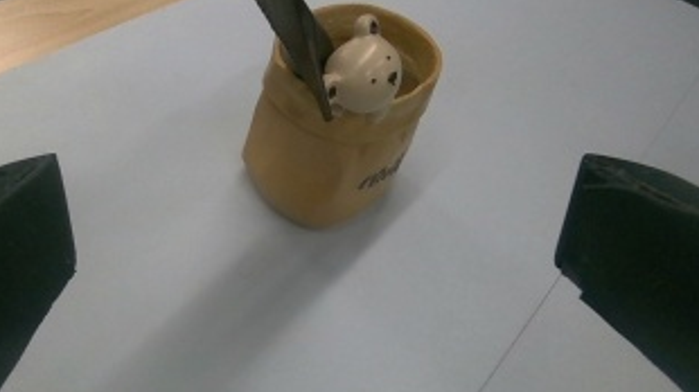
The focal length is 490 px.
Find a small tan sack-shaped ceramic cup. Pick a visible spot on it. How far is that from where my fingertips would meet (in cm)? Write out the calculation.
Where the fingertips would meet: pixel (305, 195), depth ≈ 10.8 cm
Small tan sack-shaped ceramic cup: pixel (321, 165), depth ≈ 21.1 cm
Forward = object depth - fingertip depth = 21.1 - 10.8 = 10.3 cm
Right of the fingertips ≈ 1.1 cm
Down from the fingertips ≈ -1.7 cm
Distance = √(forward² + right² + down²) = √(10.3² + 1.1² + (-1.7)²) = 10.5 cm
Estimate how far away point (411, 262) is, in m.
0.243
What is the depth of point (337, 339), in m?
0.215
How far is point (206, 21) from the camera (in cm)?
33.6
